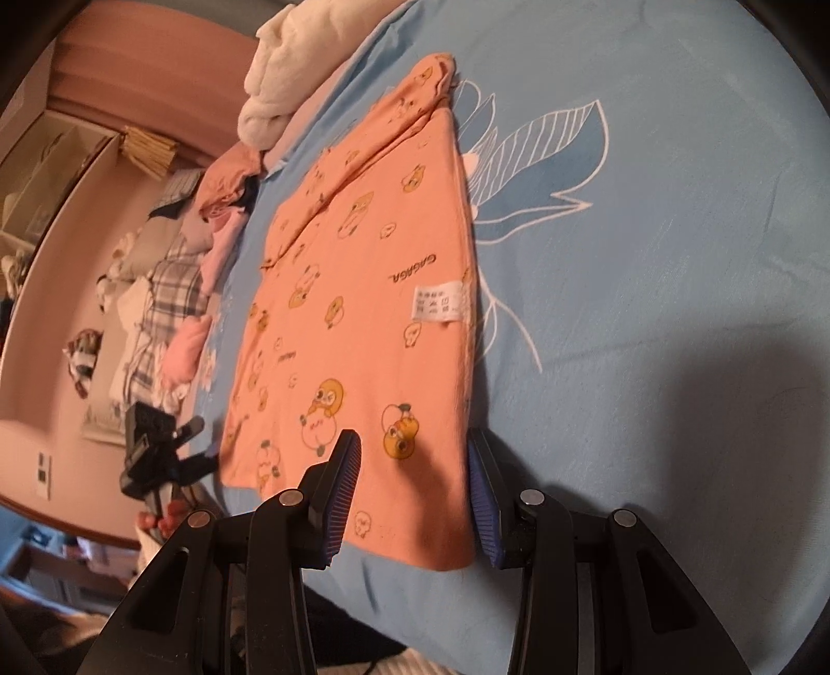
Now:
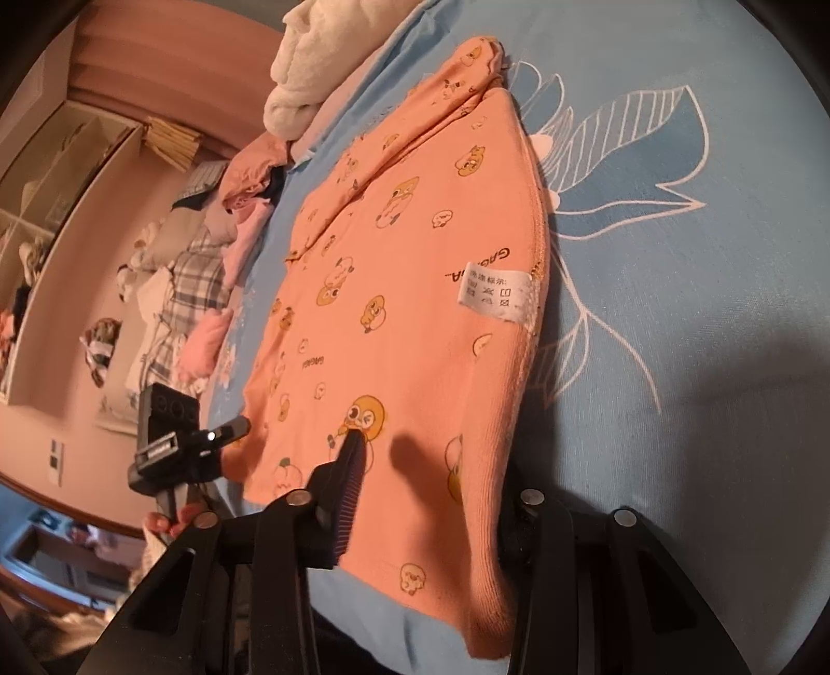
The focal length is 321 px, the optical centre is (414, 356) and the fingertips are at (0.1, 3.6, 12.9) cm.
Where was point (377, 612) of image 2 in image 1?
[342, 563]
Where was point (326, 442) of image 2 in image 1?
[299, 422]
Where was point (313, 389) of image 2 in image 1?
[287, 380]
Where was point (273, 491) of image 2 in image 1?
[256, 472]
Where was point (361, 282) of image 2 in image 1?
[325, 285]
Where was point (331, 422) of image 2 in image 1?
[302, 405]
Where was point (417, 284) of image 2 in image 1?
[368, 286]
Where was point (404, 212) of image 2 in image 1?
[360, 224]
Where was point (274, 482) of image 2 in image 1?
[257, 462]
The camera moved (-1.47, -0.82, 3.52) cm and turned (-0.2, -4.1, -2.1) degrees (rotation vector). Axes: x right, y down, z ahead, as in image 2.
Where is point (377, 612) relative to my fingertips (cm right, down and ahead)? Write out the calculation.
Match in image 1: (342, 563)
Lens distortion: too large to triangulate
Depth by eye ≈ 11.3 cm
Right of the camera ≈ -1.7 cm
Down from the camera ≈ 11.8 cm
From the fingertips = (right, down, depth) − fingertips = (-1.7, 11.8, 11.3) − (0.1, 3.6, 12.9) = (-1.8, 8.2, -1.6) cm
Would closing now pinch that exact spot? no
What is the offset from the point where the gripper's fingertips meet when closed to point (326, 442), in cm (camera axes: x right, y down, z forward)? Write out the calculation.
Match in image 1: (299, 422)
Lens distortion: small
Corrected for the turn = (299, 422) rotated by (0.2, 4.1, 2.1) degrees = (322, 416)
Parallax in y = 416 − 442 = -26 px
Pixels from centre = 416 − 356 = 60 px
Depth = (focal length × move down − pixels from centre × move ahead) / parallax = (321 × (-0.82) − 60 × 3.52) / (-26) = (-263.22 − 211.2) / (-26) = -474.42 / (-26) = 18.2 cm
Right of the camera ≈ -5.2 cm
Down from the camera ≈ 5.1 cm
From the fingertips = (right, down, depth) − fingertips = (-5.2, 5.1, 18.2) − (0.1, 3.6, 12.9) = (-5.3, 1.5, 5.3) cm
Would closing now pinch that exact spot? no
